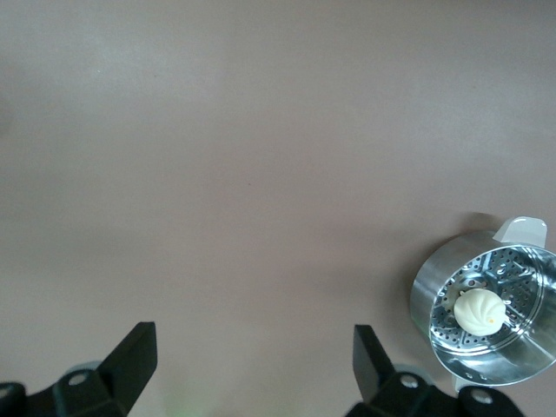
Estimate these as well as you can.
In camera coordinates, the surface at (115, 102) has a depth of 19.5 inches.
The distance from the camera to the surface at (520, 179) is 21.0 inches.
The distance between the lens and the surface at (183, 368) is 23.6 inches.
